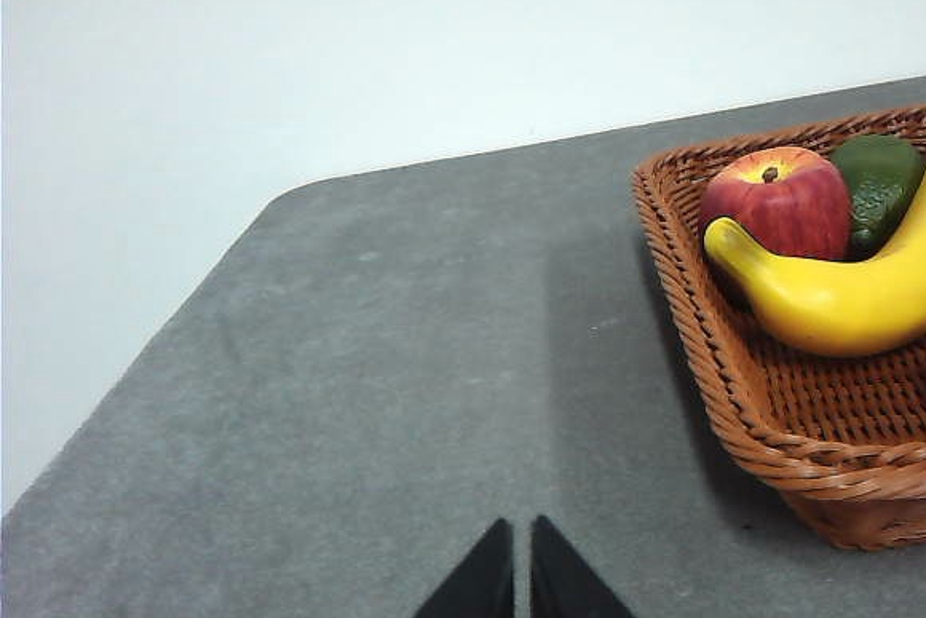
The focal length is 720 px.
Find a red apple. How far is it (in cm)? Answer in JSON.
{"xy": [786, 192], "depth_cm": 32.4}
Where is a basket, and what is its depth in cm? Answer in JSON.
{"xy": [914, 484], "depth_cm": 19.3}
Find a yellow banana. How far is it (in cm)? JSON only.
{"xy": [824, 307], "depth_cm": 28.8}
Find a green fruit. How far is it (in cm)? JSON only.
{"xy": [882, 168], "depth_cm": 35.9}
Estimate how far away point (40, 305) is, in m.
0.779
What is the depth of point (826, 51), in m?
0.665
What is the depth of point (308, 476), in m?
0.336
